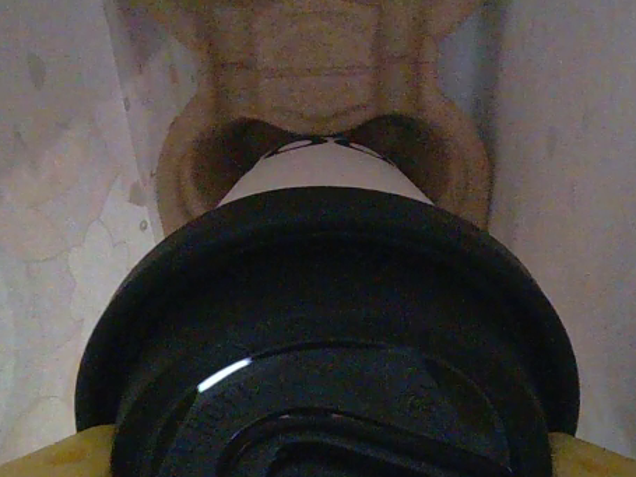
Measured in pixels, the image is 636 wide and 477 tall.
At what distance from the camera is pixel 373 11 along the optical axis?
18.7cm

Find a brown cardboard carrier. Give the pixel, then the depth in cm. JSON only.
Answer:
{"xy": [319, 56], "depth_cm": 19.7}

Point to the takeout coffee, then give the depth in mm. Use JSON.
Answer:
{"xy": [333, 392], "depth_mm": 75}

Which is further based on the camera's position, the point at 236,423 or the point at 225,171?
the point at 225,171

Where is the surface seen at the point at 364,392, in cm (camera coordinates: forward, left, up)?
(7.5, -0.6, -2.1)

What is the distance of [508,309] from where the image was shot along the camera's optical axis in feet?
0.281

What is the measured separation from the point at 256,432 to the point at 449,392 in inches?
1.09

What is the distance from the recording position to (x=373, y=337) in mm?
72

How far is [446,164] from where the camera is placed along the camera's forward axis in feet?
0.695

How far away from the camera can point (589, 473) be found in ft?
0.244

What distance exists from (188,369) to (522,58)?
164 millimetres

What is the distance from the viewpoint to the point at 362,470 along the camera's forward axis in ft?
0.259

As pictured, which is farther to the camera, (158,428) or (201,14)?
(201,14)

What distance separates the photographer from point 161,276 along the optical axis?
84 mm

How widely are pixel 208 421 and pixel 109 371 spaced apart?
0.024 metres

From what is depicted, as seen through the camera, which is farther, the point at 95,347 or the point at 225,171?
the point at 225,171

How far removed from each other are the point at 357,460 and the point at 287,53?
15.5cm

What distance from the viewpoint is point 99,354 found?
0.088 metres

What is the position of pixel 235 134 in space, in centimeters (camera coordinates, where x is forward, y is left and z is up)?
(21.5, 3.2, 4.0)
